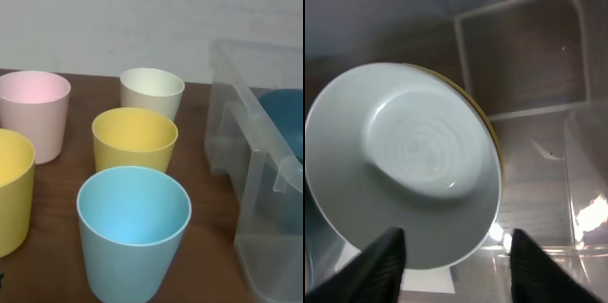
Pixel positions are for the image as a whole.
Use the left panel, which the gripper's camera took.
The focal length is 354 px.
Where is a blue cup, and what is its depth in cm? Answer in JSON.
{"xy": [134, 231], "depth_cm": 28.7}
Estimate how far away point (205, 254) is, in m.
0.311
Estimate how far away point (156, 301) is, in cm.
26.6
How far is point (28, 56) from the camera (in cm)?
57.3
